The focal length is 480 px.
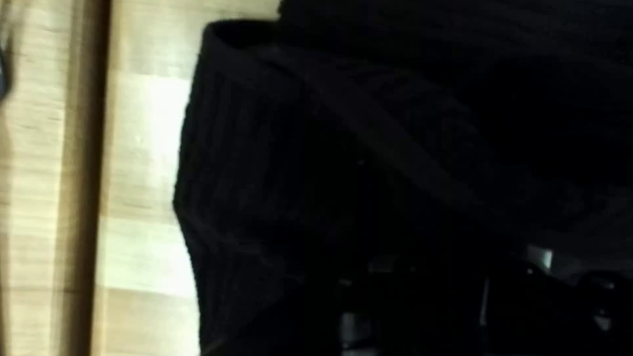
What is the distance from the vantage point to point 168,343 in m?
0.186

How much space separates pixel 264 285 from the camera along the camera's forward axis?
6.30 inches

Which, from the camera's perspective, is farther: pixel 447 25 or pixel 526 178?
pixel 447 25

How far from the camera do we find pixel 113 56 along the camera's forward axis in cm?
17.5

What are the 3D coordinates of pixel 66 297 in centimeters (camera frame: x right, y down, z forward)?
(-9.2, 4.5, 18.6)

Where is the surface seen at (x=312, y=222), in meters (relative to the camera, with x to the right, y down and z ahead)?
(-0.001, 0.015, 0.157)

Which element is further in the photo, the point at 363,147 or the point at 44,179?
the point at 44,179

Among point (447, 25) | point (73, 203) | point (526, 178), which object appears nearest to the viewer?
point (526, 178)

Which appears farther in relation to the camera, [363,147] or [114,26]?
[114,26]

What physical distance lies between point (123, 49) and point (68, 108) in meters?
0.028

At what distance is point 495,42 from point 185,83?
0.108 metres

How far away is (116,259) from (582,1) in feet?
0.609

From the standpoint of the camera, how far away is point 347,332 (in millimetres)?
108

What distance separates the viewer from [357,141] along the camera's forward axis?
0.150m

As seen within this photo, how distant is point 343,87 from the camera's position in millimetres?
143

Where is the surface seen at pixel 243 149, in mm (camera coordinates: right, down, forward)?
(-23, -9, 155)

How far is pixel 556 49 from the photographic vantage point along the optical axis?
0.513ft

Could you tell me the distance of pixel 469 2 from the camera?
0.160 meters

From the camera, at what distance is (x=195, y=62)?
17.4 cm

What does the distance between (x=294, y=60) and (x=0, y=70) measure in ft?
0.328

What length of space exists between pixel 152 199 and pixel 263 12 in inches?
3.04

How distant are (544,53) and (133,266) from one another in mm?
162

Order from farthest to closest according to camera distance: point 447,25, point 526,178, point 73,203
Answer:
1. point 73,203
2. point 447,25
3. point 526,178
